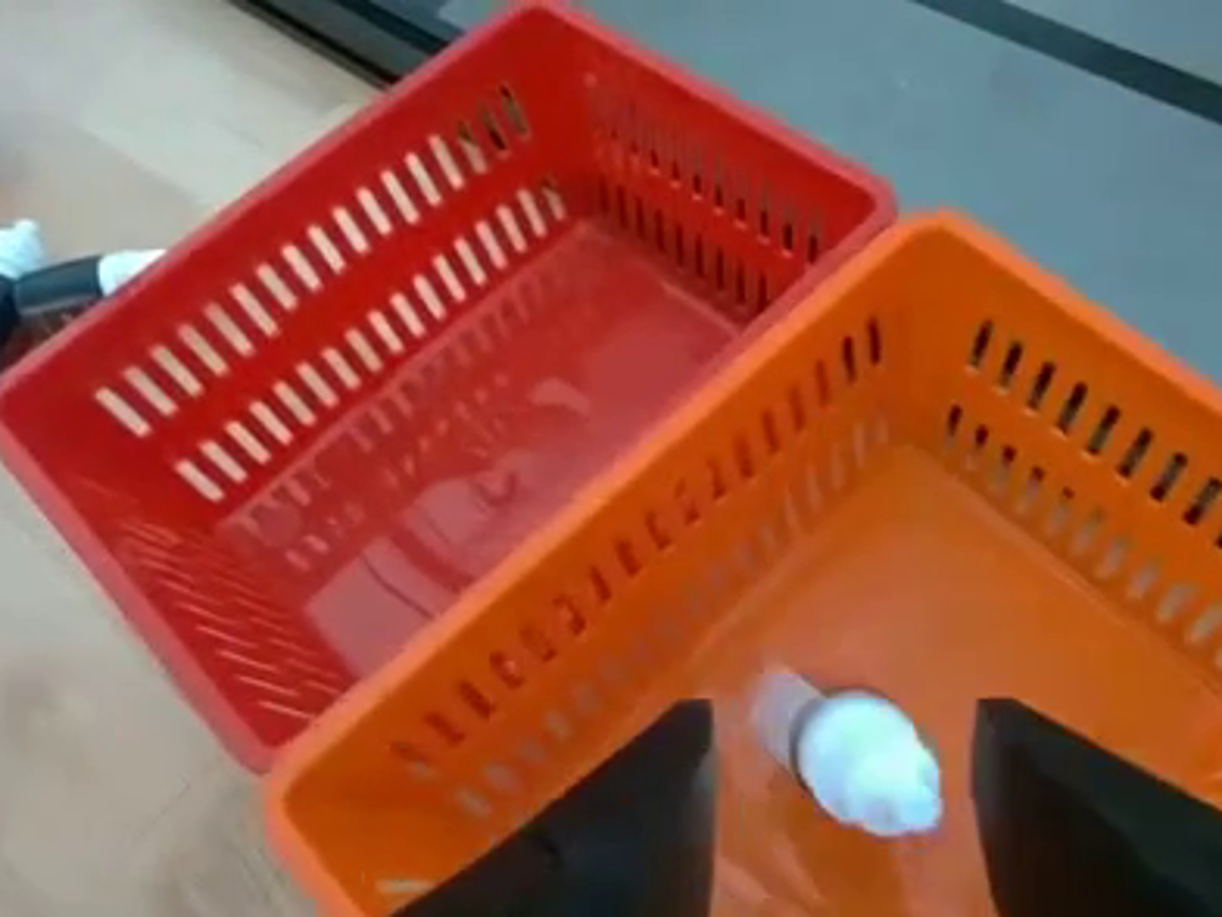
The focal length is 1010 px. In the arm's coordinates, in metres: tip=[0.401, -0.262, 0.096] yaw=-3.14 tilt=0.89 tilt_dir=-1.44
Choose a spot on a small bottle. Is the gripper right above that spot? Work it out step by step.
Small bottle: at (840, 737)
Going straight down, the gripper lands at: (872, 906)
Error right in the image ≈ -0.003 m
Error up in the image ≈ 0.024 m
Image right, in the arm's axes = (cos(yaw), sin(yaw)) = (cos(-3.14), sin(-3.14)) = (-1.000, -0.002)
Image up, in the arm's axes = (-sin(yaw), cos(yaw)) = (0.002, -1.000)
Move = error right * image right + error up * image up = -0.003 * (-1.000, -0.002) + 0.024 * (0.002, -1.000) = (0.003, -0.024) m
New position = tip + move = (0.401, -0.262) + (0.003, -0.024) = (0.404, -0.286) m
Distance to move = sqrt(0.003^2 + (-0.024)^2) = 0.024 m
Lined up (within 0.02 m)? 0.024 >= 0.02, so no
